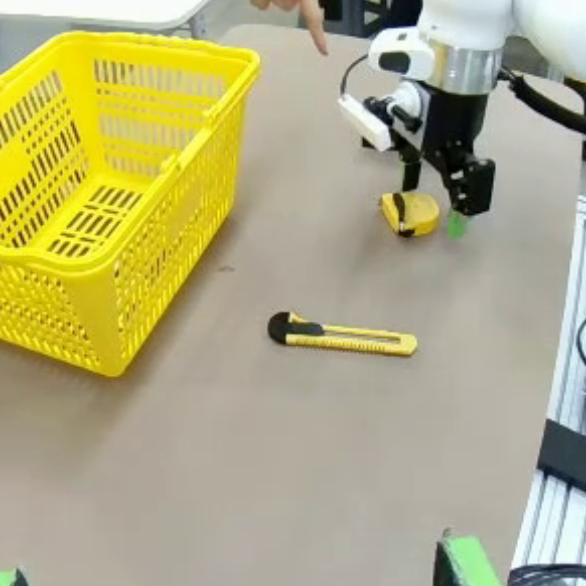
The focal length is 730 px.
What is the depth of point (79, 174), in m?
0.866
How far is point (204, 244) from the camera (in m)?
0.774
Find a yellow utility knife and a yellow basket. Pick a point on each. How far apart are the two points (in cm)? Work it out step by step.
Yellow utility knife: pixel (290, 329), depth ~ 70.1 cm
Yellow basket: pixel (61, 208), depth ~ 84.7 cm
Gap across the image ~ 29.0 cm
Depth gap = 84.7 - 70.1 = 14.6 cm
Distance = sqrt(gap across the image**2 + depth gap**2) = sqrt(29.0**2 + 14.6**2) = 32.5 cm
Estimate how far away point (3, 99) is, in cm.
71.6
